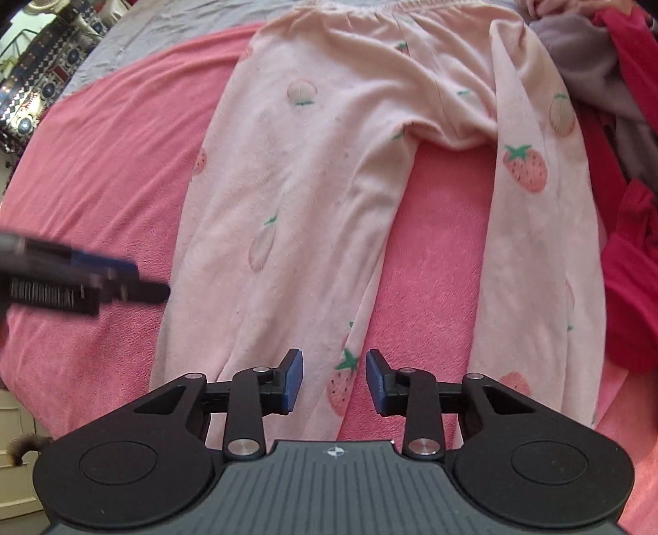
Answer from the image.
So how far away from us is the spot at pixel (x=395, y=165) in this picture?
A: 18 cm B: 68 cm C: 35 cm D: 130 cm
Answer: A
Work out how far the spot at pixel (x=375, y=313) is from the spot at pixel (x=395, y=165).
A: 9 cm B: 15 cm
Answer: A
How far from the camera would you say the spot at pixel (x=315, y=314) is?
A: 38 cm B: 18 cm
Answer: B
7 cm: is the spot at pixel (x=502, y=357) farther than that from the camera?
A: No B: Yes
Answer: B
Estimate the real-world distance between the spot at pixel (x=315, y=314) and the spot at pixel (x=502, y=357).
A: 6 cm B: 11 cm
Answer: B
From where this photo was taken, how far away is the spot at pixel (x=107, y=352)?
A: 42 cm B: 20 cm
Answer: B
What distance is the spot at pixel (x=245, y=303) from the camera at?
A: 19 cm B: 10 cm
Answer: A
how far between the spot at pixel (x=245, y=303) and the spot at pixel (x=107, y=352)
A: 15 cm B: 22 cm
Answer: A
